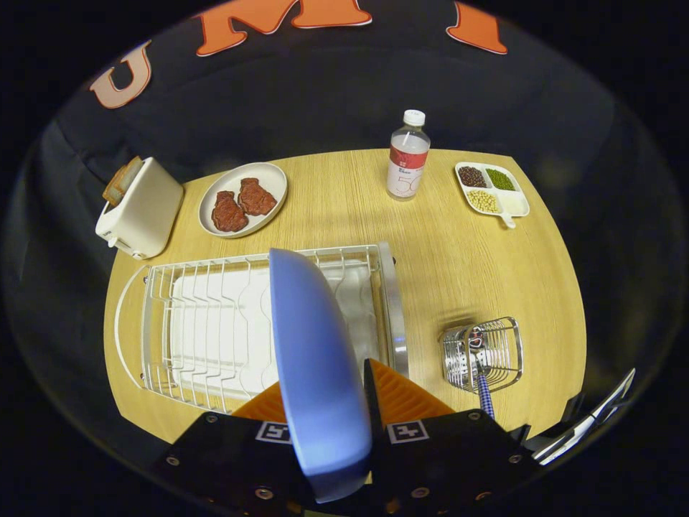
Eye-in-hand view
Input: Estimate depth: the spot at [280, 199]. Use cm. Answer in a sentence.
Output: The estimated depth of the spot at [280, 199] from the camera is 39 cm.
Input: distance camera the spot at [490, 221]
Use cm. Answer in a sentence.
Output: The distance between the lens and the spot at [490, 221] is 38 cm.
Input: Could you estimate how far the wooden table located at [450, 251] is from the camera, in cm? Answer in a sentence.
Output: In camera coordinates, the wooden table located at [450, 251] has a depth of 36 cm.
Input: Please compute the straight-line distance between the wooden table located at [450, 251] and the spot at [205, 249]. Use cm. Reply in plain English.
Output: Straight-line distance, the wooden table located at [450, 251] to the spot at [205, 249]: 44 cm.
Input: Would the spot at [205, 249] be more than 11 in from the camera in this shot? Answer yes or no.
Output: yes
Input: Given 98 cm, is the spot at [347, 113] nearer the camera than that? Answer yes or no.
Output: yes
